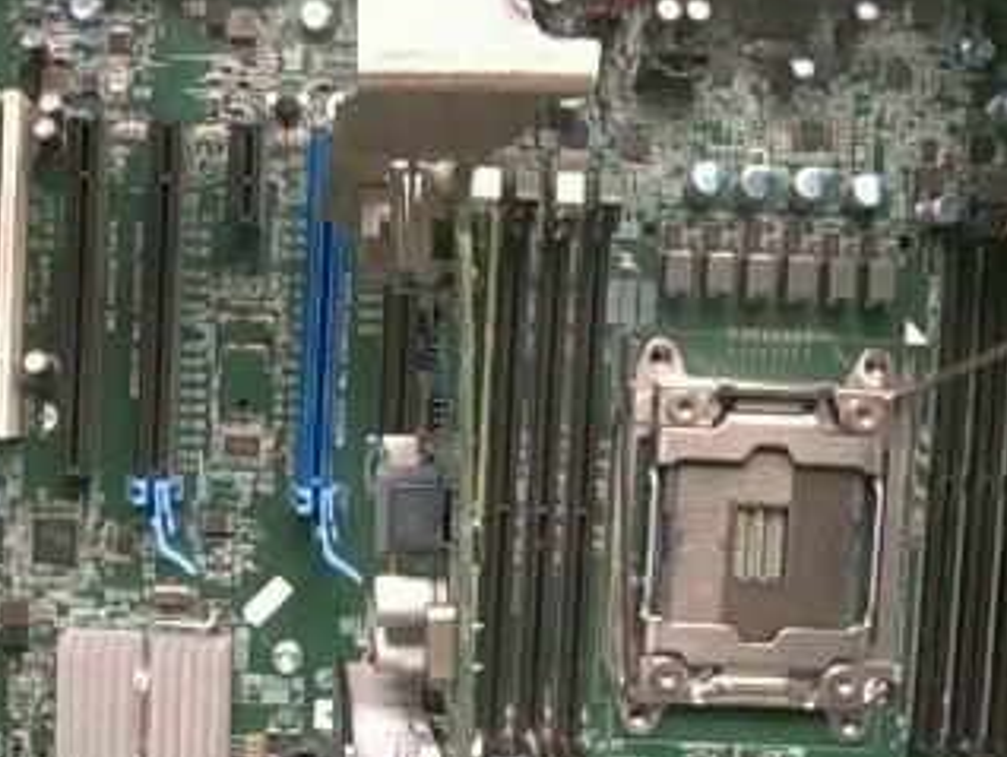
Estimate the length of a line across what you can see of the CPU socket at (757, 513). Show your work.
True size ≈ 8.3 cm
Edges: (749, 703), (763, 384)
Apparent size = sqrt((763 - 749)^2 + (703 - 384)^2) = 319 px
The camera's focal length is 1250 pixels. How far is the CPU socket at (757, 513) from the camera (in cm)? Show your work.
Depth = focal length * true size / apparent size = 1250 * 8.3 / 319 = 32.5 cm
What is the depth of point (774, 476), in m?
0.320
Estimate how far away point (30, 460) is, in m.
0.322
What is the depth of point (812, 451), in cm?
31.9
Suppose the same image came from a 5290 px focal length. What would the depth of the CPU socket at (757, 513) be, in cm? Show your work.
Depth = focal length * true size / apparent size = 5290 * 8.3 / 319 = 137.6 cm
